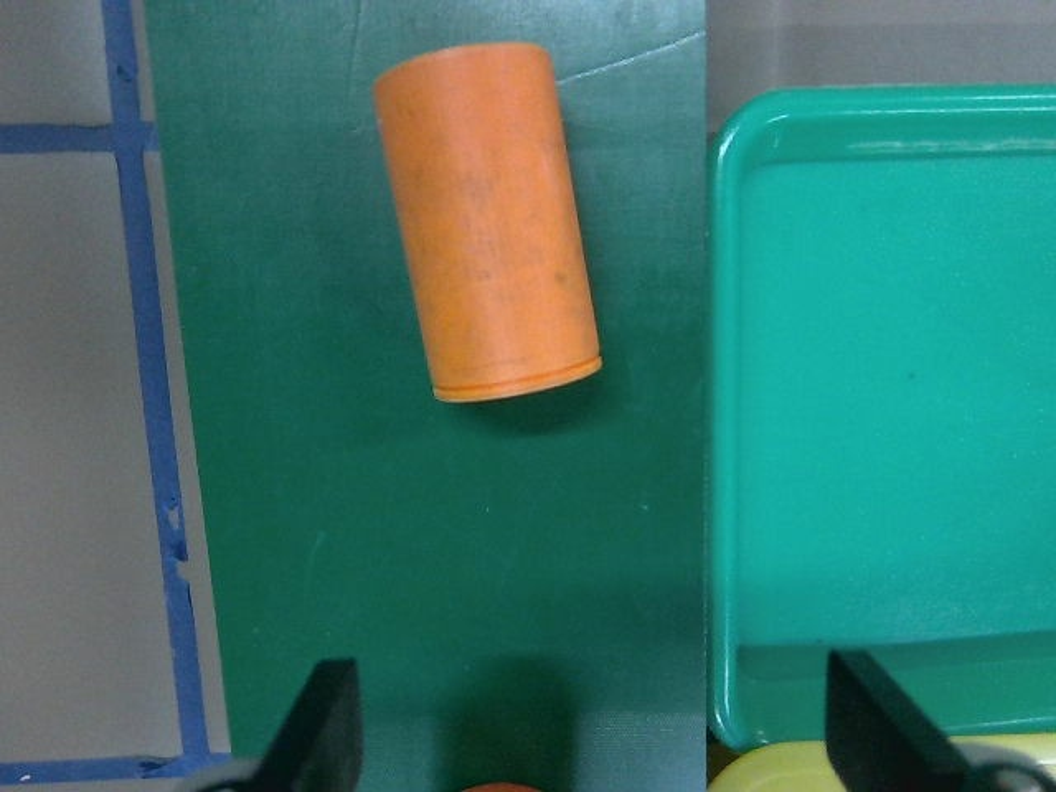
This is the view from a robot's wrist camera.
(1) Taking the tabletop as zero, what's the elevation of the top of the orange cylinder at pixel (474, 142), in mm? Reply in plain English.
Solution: Its top is 105 millimeters up.
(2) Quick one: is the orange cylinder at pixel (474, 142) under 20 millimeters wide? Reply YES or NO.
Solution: NO
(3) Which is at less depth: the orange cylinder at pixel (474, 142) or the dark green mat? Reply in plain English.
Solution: The orange cylinder is nearer the lens.
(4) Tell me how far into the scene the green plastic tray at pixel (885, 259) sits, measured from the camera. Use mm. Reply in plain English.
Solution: Depth: 291 millimeters.
